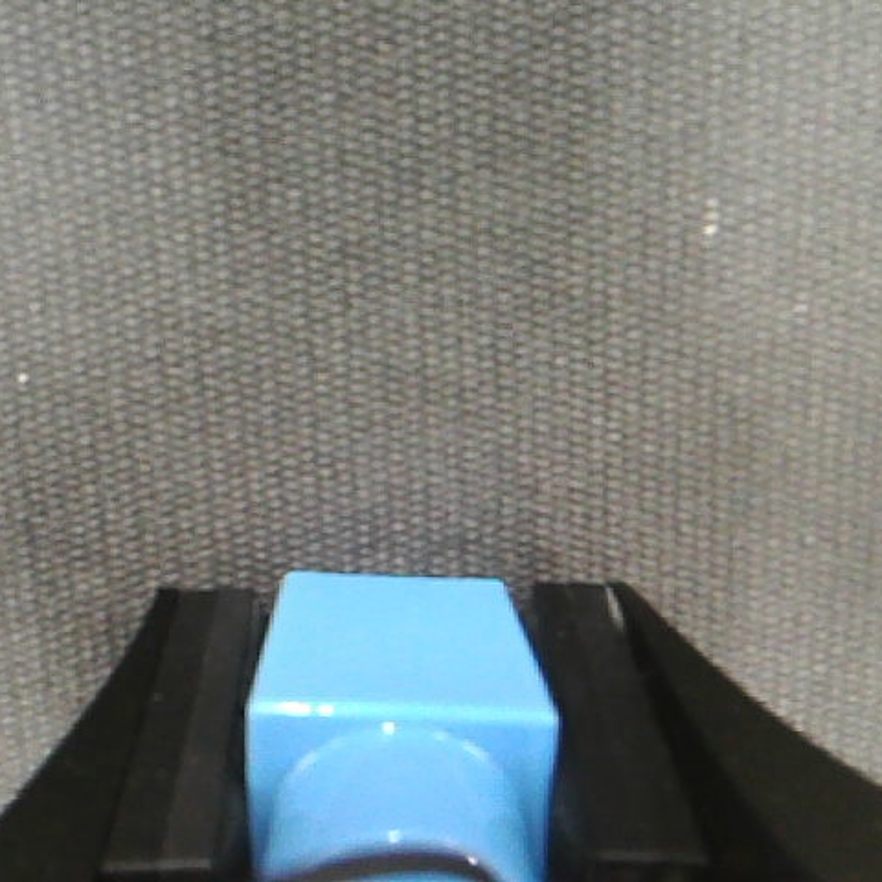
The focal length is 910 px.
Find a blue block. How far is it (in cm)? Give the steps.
Position in the image: (392, 671)
Edge pixels: (245, 726), (559, 726)
Size in pixels = 559 - 245 = 314 px
Real size ~ 2.9 cm
Depth = focal length * real size / size in pixels = 910 * 2.9 / 314 = 8.4 cm
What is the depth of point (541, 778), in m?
0.085
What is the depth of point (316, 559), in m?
0.128
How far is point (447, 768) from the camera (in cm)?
8.0
